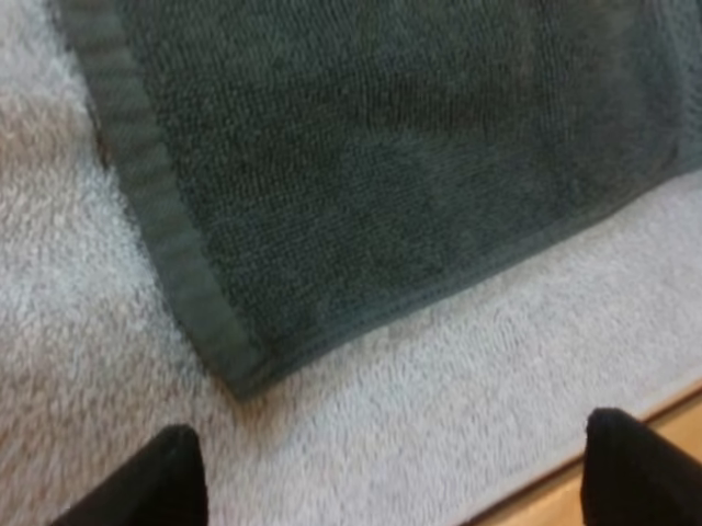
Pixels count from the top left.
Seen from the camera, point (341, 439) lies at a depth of 20 cm.
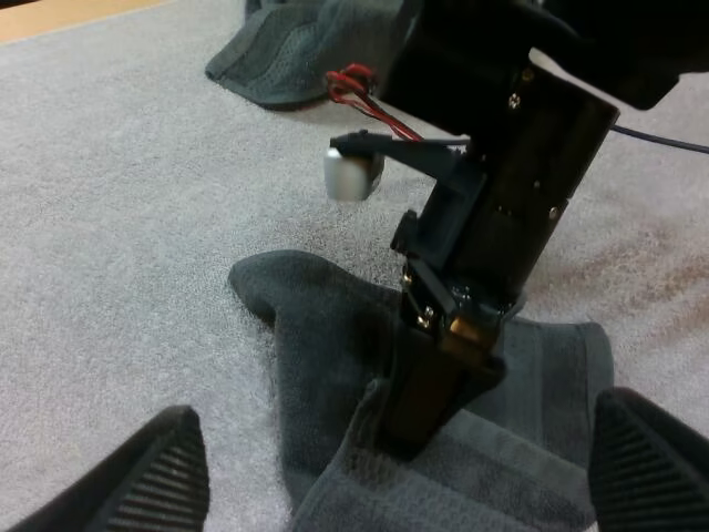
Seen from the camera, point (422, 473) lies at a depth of 36 cm.
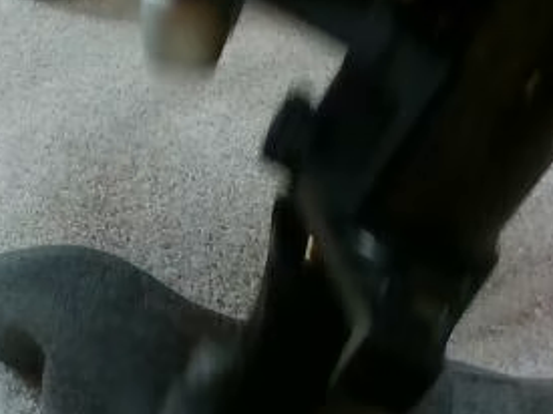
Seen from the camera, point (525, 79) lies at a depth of 28 cm.
